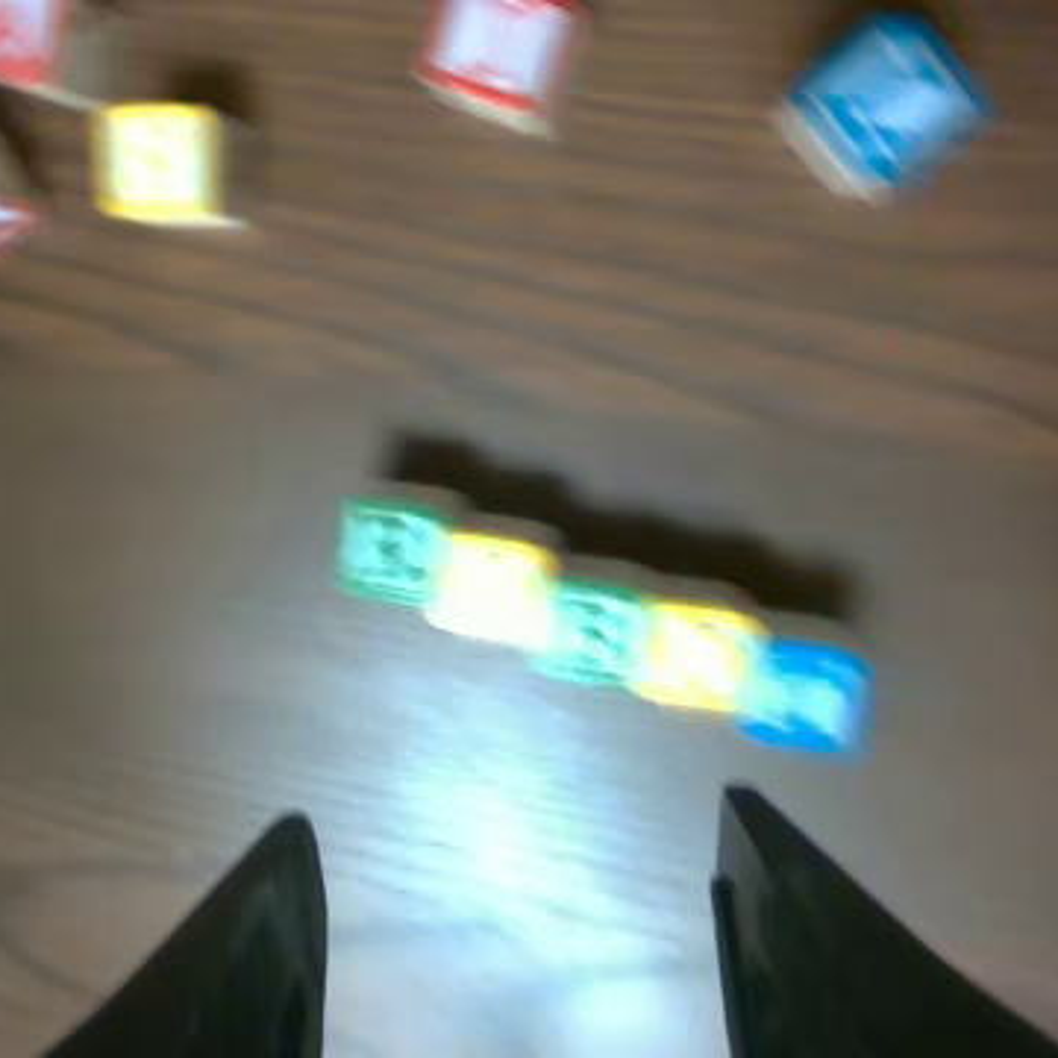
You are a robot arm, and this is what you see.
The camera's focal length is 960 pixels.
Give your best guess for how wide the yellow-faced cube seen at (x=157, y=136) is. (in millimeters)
About 37 mm
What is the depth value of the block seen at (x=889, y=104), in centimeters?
About 23.2 cm
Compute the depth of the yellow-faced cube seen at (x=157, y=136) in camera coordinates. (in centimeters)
About 26.5 cm
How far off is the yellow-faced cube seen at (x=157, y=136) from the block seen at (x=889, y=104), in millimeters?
About 193 mm
